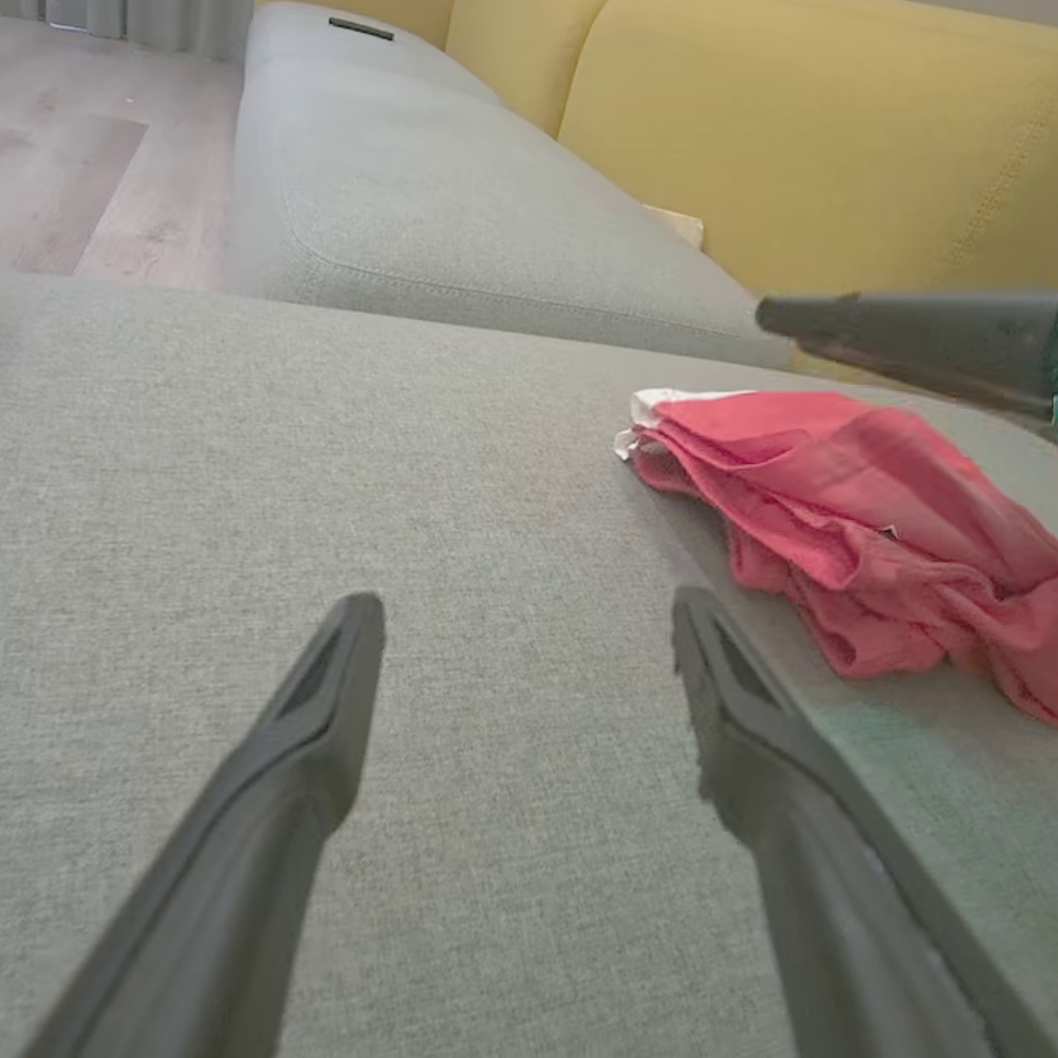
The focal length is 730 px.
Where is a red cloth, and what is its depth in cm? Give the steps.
Pixel: (920, 567)
Endpoints: (810, 628), (963, 457)
Apparent span = sqrt((963 - 810)**2 + (628 - 457)**2) = 229 px
Physical span ~ 8.5 cm
Depth = focal length * physical span / apparent span = 730 * 8.5 / 229 = 27.1 cm
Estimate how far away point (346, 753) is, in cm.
8.5
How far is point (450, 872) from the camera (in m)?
0.18
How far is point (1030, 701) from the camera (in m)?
0.28
